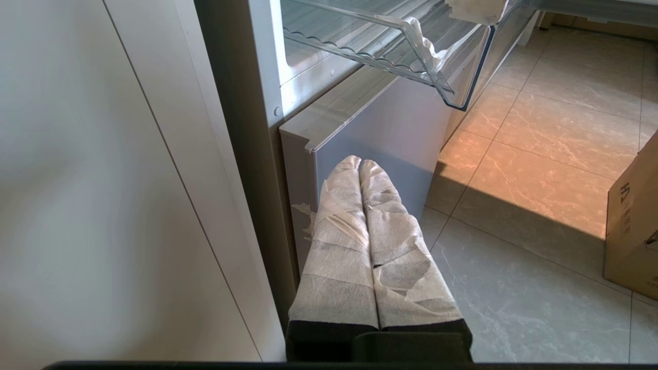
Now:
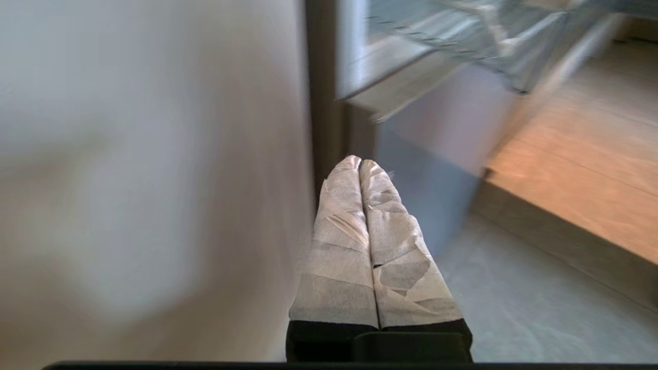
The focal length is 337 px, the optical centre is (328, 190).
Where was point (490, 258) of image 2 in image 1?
[451, 253]
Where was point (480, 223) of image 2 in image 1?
[438, 219]
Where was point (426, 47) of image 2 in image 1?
[357, 61]
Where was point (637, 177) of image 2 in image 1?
[573, 155]
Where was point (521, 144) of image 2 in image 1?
[467, 134]
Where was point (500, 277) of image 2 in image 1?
[462, 270]
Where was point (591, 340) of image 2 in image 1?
[551, 320]
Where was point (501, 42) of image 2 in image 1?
[430, 56]
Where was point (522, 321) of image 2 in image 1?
[487, 312]
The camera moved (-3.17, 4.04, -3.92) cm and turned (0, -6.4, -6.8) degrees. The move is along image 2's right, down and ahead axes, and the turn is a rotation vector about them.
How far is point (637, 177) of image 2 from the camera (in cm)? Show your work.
Same point in image 1: (573, 155)
Lens distortion: small
Without the rotation = (573, 155) rotated by (0, 6.4, 6.8) degrees = (639, 186)
Shift in y = 186 - 177 = 9 px, too small to triangulate
Depth by eye: about 142.3 cm
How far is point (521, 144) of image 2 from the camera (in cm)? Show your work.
Same point in image 1: (467, 134)
Lens distortion: small
Without the rotation = (467, 134) rotated by (0, 6.4, 6.8) degrees = (519, 151)
Shift in y = 151 - 144 = 7 px, too small to triangulate
Depth by eye: about 158.7 cm
